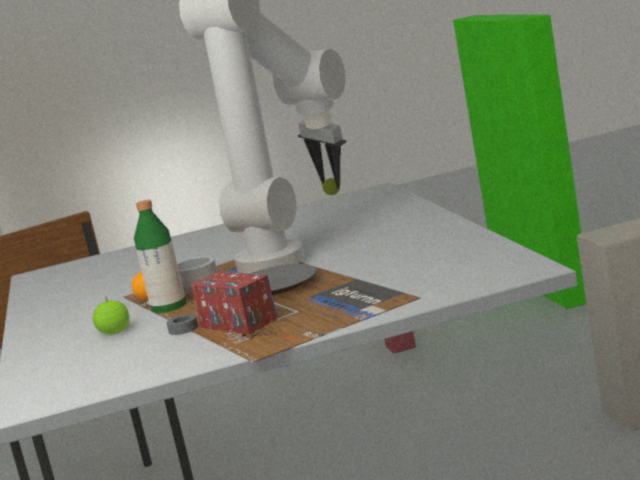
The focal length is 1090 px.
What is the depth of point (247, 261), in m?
2.21
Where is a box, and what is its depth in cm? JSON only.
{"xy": [234, 302], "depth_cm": 185.8}
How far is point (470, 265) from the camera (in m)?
2.00
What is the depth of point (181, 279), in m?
2.18
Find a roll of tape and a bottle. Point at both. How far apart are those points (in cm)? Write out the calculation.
Roll of tape: pixel (182, 324), depth: about 192.8 cm
Bottle: pixel (157, 261), depth: about 205.9 cm
Difference in the image plane: about 12.6 cm
Depth difference = 205.9 - 192.8 = 13.1 cm
Distance = sqrt(difference in the image plane^2 + depth difference^2) = sqrt(12.6^2 + 13.1^2) = 18.2 cm
